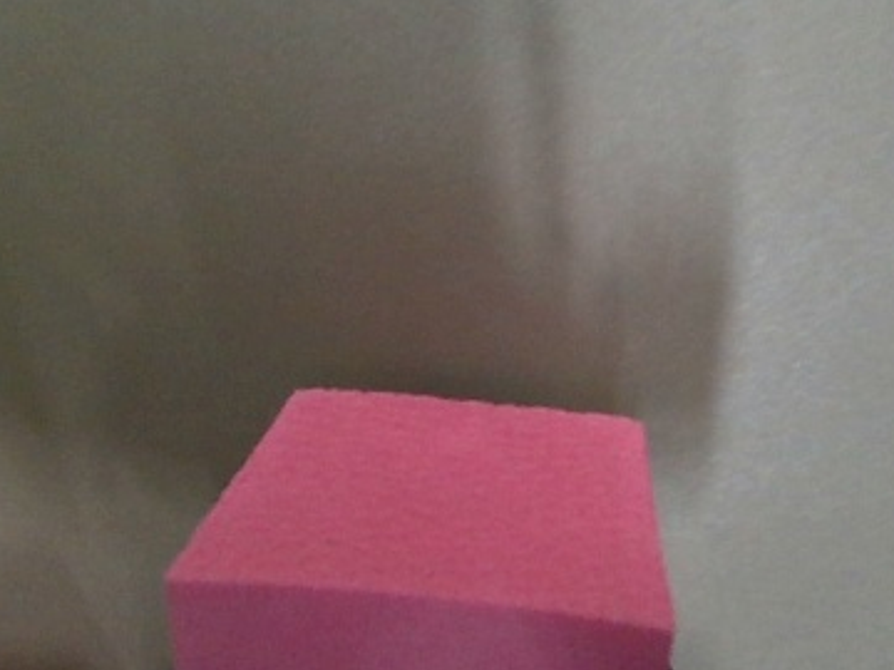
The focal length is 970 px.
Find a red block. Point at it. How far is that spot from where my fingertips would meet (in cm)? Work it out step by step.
Where the fingertips would meet: at (441, 666), depth ≈ 16.4 cm
Red block: at (420, 604), depth ≈ 10.7 cm
Ahead = object depth - fingertip depth = 10.7 - 16.4 = -5.7 cm
Right of the fingertips ≈ 0.1 cm
Down from the fingertips ≈ -2.9 cm
Straight-line distance = √(ahead² + right² + down²) = √((-5.7)² + 0.1² + (-2.9)²) = 6.4 cm
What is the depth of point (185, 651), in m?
0.111
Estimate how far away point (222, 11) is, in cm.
15.6
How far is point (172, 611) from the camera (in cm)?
11.0
